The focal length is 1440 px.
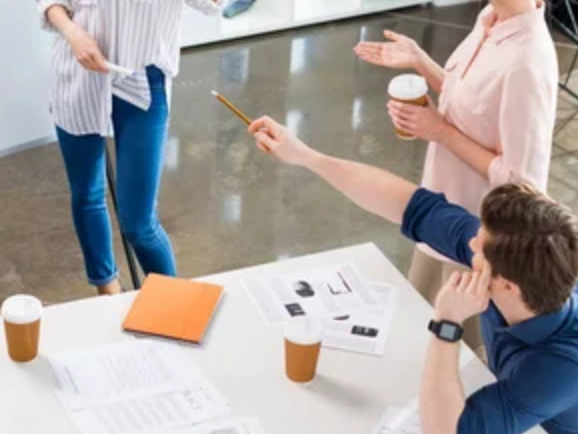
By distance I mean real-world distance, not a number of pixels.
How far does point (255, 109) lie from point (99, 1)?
6.26ft

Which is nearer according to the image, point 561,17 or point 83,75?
point 83,75

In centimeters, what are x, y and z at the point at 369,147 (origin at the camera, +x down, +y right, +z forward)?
(-26, 30, 537)

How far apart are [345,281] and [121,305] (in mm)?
506

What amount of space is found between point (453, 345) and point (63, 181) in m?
2.64

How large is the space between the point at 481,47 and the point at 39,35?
4.58 ft

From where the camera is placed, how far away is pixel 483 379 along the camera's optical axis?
296cm

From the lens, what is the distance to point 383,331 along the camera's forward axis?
3.08m

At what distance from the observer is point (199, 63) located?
19.1 feet

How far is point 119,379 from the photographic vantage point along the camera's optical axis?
9.45 ft

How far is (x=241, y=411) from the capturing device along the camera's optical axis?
9.28 ft

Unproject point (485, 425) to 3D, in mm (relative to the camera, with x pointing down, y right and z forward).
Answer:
(388, 366, 2716)

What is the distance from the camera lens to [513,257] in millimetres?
2693

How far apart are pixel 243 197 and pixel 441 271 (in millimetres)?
1530

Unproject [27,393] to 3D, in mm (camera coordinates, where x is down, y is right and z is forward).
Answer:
(344, -512, 2822)

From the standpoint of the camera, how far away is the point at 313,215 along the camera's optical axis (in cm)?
496

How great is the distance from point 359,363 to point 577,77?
3244mm

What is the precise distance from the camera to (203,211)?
16.2ft

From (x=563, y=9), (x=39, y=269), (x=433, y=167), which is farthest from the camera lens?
(x=563, y=9)

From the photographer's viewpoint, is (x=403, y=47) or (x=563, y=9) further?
(x=563, y=9)

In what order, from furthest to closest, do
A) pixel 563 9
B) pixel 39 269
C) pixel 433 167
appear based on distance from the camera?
pixel 563 9
pixel 39 269
pixel 433 167

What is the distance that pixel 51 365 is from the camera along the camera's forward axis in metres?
2.90
